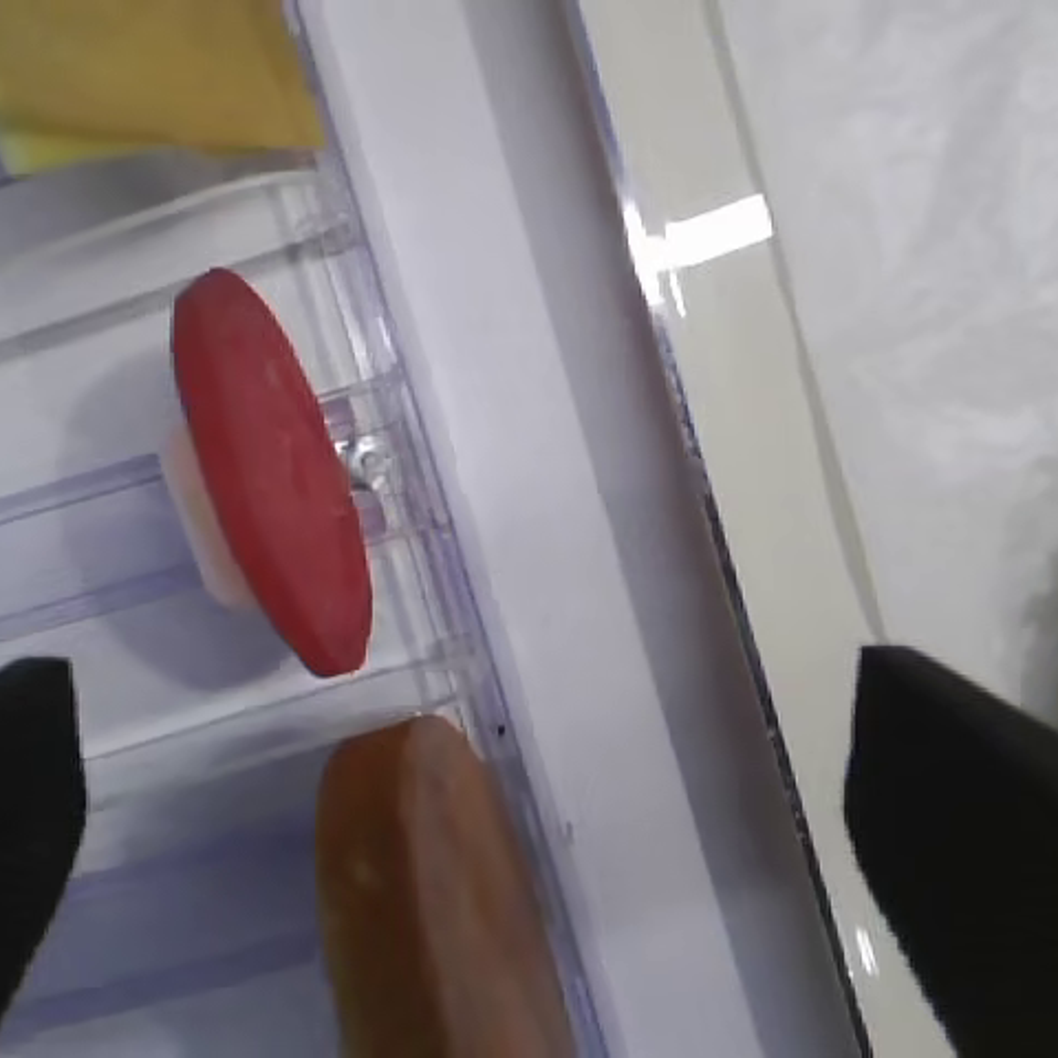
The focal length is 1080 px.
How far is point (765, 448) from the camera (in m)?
0.25
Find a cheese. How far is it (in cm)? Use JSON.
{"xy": [115, 76], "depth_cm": 19.7}
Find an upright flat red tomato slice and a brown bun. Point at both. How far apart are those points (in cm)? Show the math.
Upright flat red tomato slice: at (270, 501), depth ≈ 19.1 cm
Brown bun: at (424, 907), depth ≈ 17.8 cm
Offset in the image plane ≈ 7.2 cm
Depth offset = 19.1 − 17.8 = 1.3 cm
Total distance = √(offset in the image plane² + depth offset²) = √(7.2² + 1.3²) = 7.3 cm
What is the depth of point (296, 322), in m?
0.26
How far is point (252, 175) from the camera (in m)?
0.26
